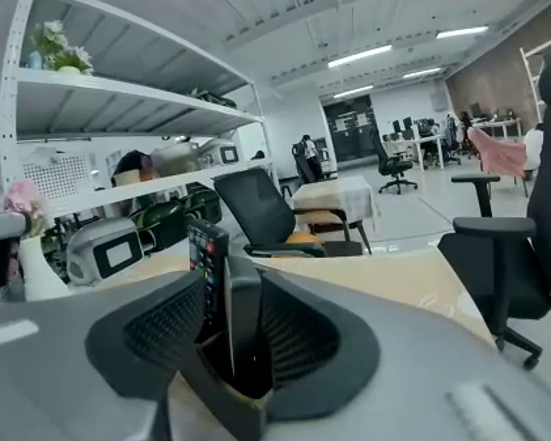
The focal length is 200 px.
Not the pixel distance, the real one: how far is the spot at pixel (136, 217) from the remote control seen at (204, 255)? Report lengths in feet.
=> Roughly 3.4 feet.
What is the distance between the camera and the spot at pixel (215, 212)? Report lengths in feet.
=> Roughly 4.6 feet.
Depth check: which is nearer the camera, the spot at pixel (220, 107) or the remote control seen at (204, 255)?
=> The remote control seen at (204, 255).
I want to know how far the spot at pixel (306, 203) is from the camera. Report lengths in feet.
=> Roughly 5.2 feet.
